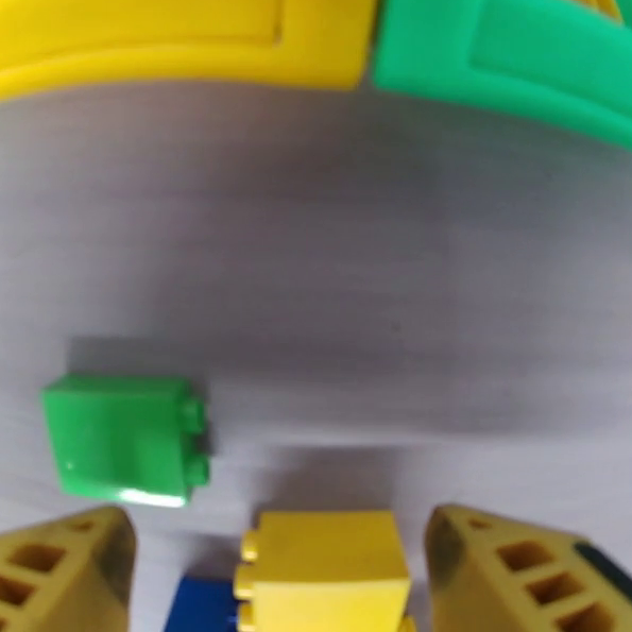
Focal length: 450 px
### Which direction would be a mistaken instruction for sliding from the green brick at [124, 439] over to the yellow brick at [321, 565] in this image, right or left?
left

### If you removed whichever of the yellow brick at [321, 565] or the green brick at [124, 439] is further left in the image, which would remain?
the yellow brick

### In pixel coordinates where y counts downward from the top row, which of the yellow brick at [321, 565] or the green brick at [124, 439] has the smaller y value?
the green brick

